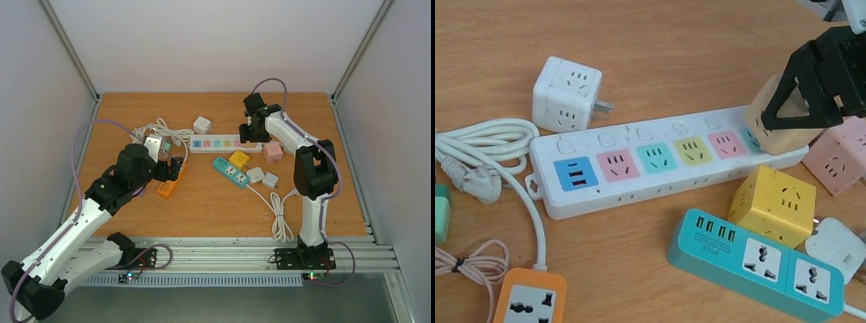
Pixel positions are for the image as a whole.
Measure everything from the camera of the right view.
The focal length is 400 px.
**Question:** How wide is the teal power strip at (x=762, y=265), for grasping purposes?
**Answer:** about 2.2 inches

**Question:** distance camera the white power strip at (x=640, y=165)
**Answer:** about 15.2 inches

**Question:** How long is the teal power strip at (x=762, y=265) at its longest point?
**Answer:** about 6.4 inches

